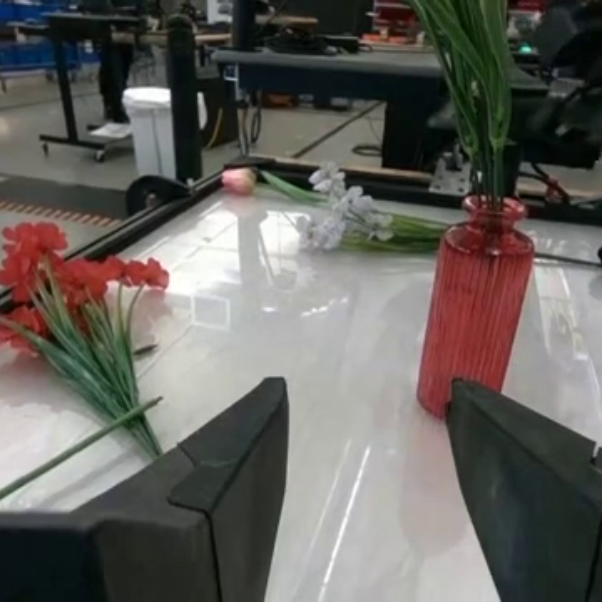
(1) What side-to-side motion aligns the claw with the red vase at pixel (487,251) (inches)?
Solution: Right: 3.2 in.
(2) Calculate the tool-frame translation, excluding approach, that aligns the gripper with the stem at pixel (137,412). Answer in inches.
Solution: Left: 4.7 in / down: 4.4 in.
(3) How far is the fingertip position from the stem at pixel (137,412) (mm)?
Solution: 242 mm.
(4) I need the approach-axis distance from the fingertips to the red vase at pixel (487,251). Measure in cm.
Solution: 19.5 cm.
